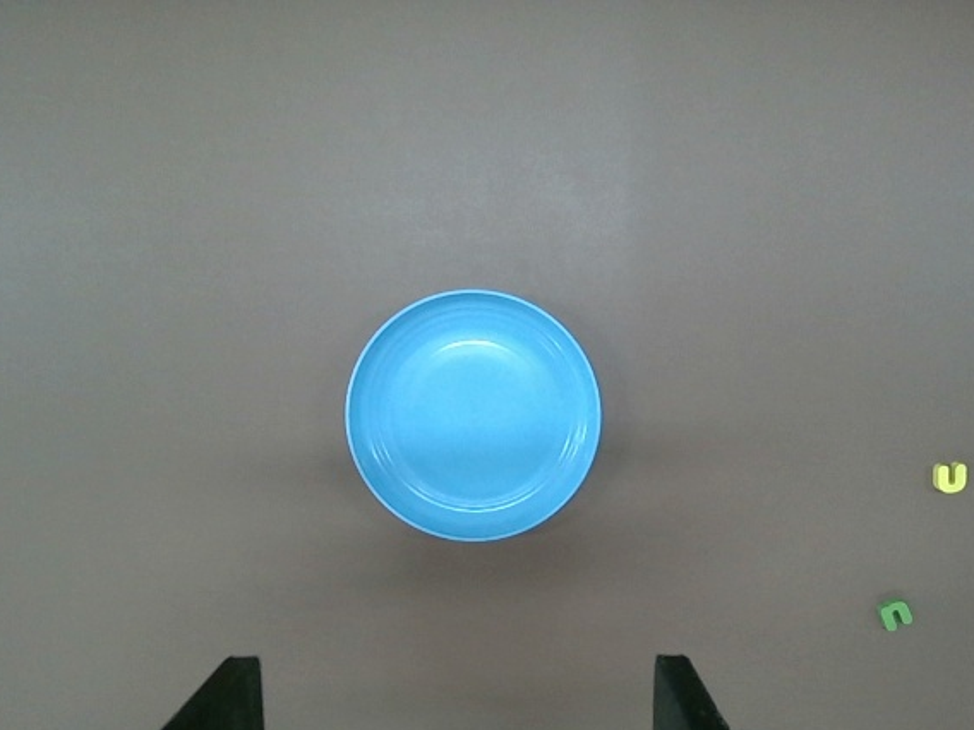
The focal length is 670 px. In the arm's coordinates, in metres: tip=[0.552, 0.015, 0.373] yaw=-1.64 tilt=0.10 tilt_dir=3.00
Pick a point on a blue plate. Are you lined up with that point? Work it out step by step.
Blue plate: pixel (472, 406)
Spot straight below the gripper: (493, 409)
Gap right in the picture ≈ -0.016 m
Gap up in the picture ≈ 0.003 m
Picture right, in the arm's axes = (cos(yaw), sin(yaw)) = (cos(-1.64), sin(-1.64)) = (-0.069, -0.998)
Picture up, in the arm's axes = (-sin(yaw), cos(yaw)) = (0.998, -0.069)
Move = gap right · picture right + gap up · picture up = -0.016 · (-0.069, -0.998) + 0.003 · (0.998, -0.069) = (0.004, 0.016) m
Target = tip + move = (0.552, 0.015) + (0.004, 0.016) = (0.556, 0.031) m
Distance to move = √(0.004² + 0.016²) = 0.016 m
Lined up (within 0.02 m)? 0.016 < 0.02, so yes
